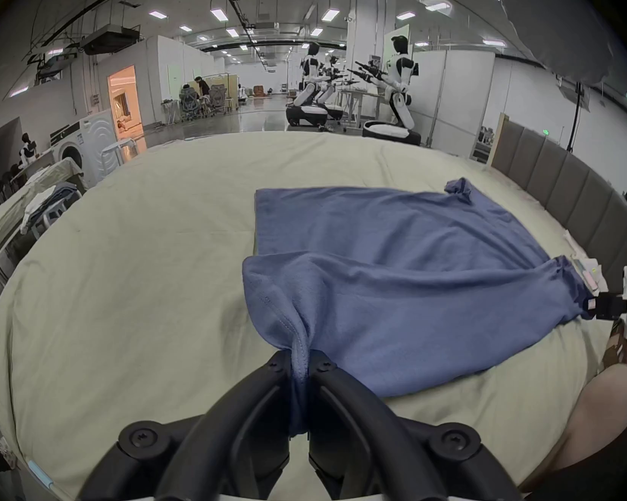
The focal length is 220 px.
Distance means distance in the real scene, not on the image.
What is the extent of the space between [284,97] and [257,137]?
23.715 feet

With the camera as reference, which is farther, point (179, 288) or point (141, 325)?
point (179, 288)

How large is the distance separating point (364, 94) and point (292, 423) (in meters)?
4.127

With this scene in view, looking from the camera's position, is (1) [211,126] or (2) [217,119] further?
(2) [217,119]

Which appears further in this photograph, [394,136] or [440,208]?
[394,136]

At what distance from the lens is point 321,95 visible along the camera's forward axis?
13.726 feet

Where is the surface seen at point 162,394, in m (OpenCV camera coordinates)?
(-0.123, 0.118, 0.120)

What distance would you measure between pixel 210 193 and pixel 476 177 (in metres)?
0.948

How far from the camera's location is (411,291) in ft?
0.669

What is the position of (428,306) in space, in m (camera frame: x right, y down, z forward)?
(0.116, 0.054, 0.192)

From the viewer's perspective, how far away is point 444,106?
2.464m

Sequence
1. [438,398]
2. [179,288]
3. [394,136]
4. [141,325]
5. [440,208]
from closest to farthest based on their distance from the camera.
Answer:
[438,398] < [141,325] < [179,288] < [440,208] < [394,136]

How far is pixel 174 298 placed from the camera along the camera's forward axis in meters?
0.193

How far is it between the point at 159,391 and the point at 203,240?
0.652 ft

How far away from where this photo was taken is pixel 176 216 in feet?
1.022

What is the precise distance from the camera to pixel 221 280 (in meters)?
0.219

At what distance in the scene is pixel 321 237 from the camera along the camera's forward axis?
27.2 cm

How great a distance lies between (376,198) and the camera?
1.230 feet

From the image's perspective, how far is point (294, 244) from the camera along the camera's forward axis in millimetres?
264

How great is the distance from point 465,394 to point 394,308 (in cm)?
11.0

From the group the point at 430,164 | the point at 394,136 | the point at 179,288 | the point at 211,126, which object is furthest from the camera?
the point at 211,126

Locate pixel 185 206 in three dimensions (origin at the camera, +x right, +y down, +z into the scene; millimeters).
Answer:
(-229, -83, 339)

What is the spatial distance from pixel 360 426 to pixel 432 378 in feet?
0.393
